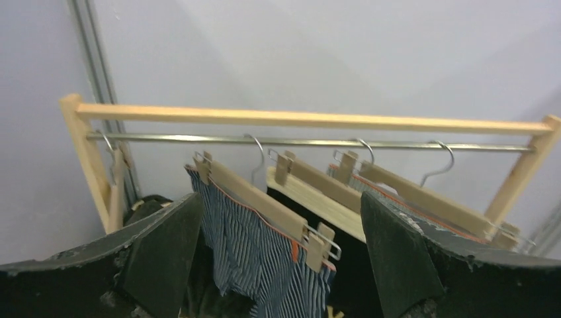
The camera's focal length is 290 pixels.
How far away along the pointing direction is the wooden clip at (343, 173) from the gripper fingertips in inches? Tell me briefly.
Roughly 8.3 inches.
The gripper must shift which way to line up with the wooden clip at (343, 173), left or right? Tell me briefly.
right
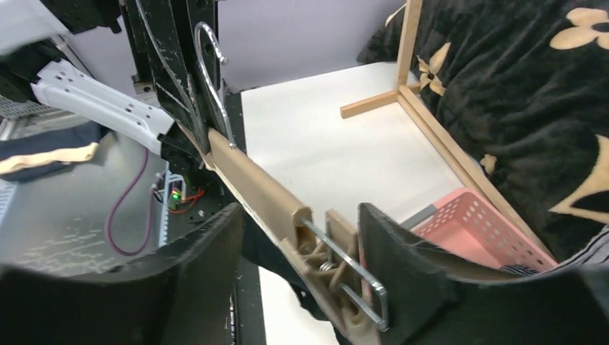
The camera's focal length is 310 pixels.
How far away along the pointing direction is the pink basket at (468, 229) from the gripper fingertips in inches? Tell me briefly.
Roughly 6.4 inches.
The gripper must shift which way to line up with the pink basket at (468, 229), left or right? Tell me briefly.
right
